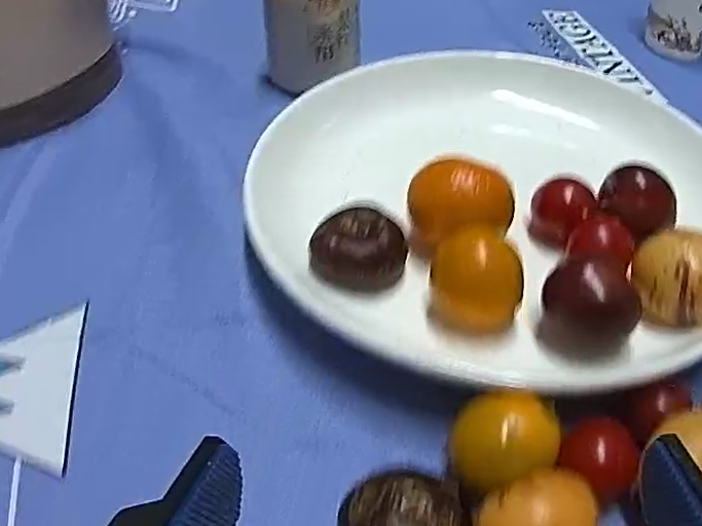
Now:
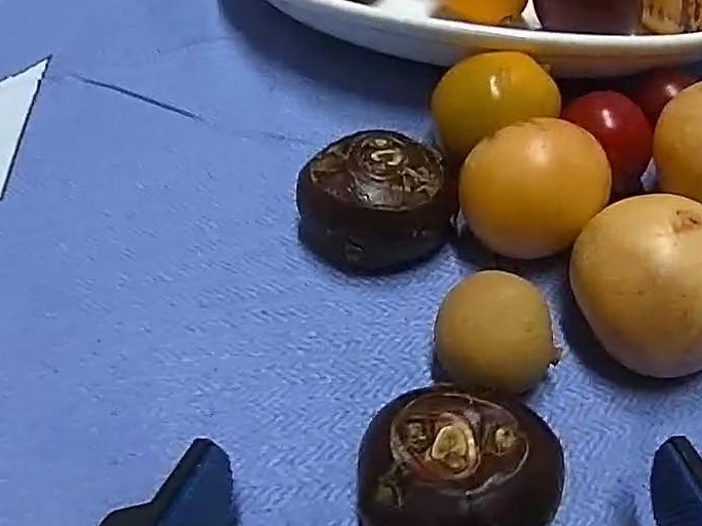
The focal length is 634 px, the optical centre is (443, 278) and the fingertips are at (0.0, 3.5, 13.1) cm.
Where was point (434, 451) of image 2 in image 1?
out of view
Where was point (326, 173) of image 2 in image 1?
[362, 522]
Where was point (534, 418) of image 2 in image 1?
out of view
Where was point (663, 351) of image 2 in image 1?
out of view
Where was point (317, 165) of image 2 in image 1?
[353, 511]
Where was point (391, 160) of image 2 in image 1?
[417, 512]
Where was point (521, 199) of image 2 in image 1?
out of view
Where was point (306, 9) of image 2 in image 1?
[333, 320]
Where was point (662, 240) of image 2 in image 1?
out of view
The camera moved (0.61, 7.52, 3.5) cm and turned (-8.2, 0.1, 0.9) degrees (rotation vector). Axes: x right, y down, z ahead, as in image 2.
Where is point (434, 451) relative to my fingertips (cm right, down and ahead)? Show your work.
Same point in image 1: out of view, so can't triangulate
Depth by eye ≈ 11.7 cm
Right of the camera = (x − centre x) × depth ÷ focal length = (434 − 443) × 11.7 ÷ 634 = -0.2 cm
Down from the camera = (y − centre y) × depth ÷ focal length = (451 − 278) × 11.7 ÷ 634 = 3.2 cm
Offset = (right, down, depth) − fingertips = (-0.2, 3.2, 11.7) − (0.0, 3.5, 13.1) = (-0.2, -0.3, -1.4) cm
Between the fingers? yes
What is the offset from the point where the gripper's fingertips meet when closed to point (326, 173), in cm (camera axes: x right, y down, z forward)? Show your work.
Same point in image 1: (362, 522)
Lens distortion: too large to triangulate
Depth by eye ≈ 16.1 cm
Right of the camera = (x − centre x) × depth ÷ focal length = (326 − 443) × 16.1 ÷ 634 = -3.0 cm
Down from the camera = (y − centre y) × depth ÷ focal length = (173 − 278) × 16.1 ÷ 634 = -2.7 cm
Offset = (right, down, depth) − fingertips = (-3.0, -2.7, 16.1) − (0.0, 3.5, 13.1) = (-3.0, -6.2, 3.0) cm
Between the fingers? no
